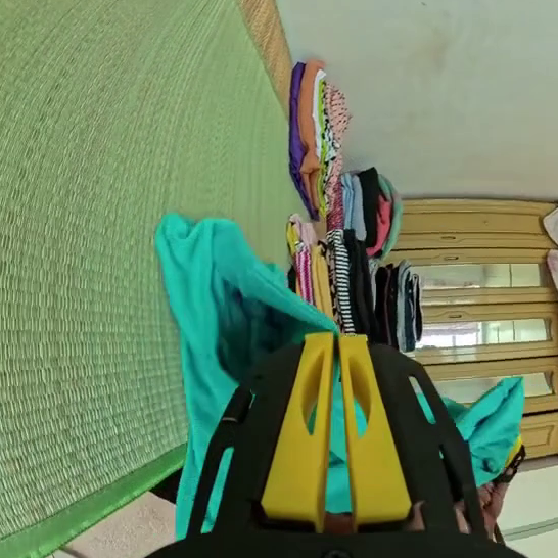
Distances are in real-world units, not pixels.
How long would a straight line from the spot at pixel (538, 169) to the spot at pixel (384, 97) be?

4.4 ft

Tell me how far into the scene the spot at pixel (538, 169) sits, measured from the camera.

4.9 ft

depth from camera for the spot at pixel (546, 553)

3.4 ft

